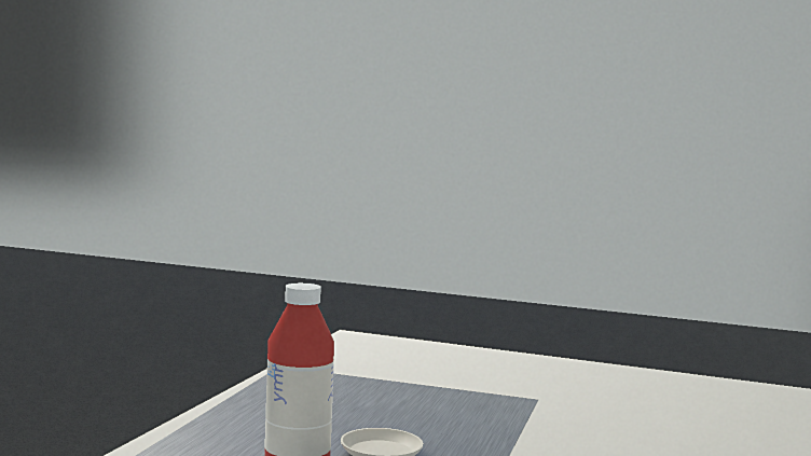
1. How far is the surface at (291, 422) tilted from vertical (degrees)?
0
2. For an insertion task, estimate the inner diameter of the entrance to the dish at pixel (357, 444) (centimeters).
7
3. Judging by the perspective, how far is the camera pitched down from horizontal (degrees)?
7
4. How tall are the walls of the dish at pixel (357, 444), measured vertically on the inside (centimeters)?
1
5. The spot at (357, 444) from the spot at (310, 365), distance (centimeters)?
13
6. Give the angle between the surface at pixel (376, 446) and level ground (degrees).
0
